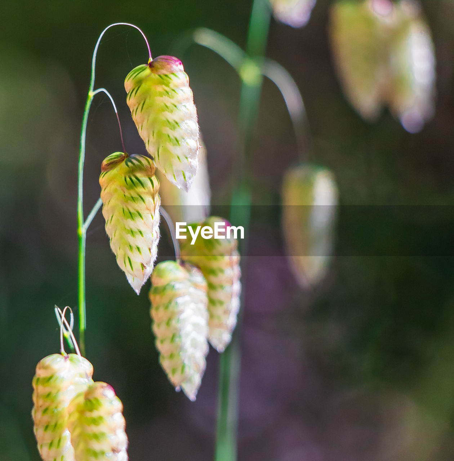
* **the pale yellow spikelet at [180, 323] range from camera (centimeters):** 9
